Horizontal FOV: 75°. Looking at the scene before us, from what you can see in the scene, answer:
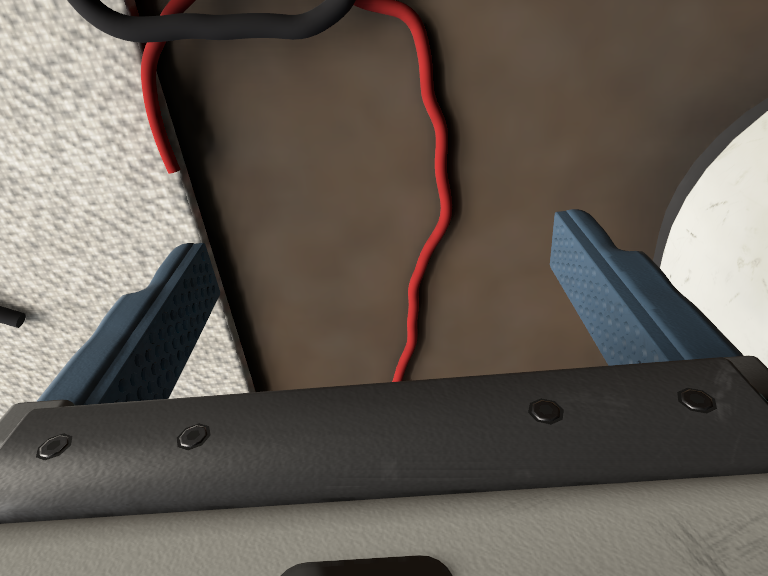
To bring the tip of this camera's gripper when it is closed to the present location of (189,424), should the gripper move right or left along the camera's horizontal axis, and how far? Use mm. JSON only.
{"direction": "left", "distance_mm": 28}

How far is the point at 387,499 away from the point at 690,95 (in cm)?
34.5

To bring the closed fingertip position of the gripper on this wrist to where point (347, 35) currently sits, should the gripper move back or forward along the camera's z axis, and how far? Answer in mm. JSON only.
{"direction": "forward", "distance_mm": 128}

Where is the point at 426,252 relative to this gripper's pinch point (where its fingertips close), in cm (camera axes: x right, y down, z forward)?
(3.2, -1.4, 19.5)

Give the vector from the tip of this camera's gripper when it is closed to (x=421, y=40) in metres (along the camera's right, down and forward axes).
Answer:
(0.023, -0.130, 0.122)

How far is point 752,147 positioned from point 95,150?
37.1 centimetres

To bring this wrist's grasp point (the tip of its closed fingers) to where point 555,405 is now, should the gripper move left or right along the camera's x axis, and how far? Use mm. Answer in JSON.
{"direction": "right", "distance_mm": 25}

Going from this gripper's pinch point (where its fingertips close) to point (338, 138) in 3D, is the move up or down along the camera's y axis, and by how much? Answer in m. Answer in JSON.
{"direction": "up", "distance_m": 0.085}

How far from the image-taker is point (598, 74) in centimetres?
30.3

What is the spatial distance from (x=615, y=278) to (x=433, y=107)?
215mm

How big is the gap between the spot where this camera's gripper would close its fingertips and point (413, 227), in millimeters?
197

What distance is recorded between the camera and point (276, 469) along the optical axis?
66mm

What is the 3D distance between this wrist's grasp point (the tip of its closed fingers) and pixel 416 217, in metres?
0.194

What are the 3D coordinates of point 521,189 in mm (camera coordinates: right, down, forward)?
(94, -67, 342)

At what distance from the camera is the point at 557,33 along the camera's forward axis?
11.46 inches

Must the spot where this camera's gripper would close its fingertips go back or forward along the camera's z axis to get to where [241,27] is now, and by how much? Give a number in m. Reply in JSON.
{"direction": "forward", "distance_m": 0.096}

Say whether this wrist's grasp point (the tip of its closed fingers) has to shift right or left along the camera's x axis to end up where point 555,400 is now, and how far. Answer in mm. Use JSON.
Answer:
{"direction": "right", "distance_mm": 26}

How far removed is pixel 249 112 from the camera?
1.029 ft

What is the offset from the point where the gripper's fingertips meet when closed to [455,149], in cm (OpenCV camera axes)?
(4.8, -7.9, 16.3)

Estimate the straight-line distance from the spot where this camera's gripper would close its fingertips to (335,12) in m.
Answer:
0.171
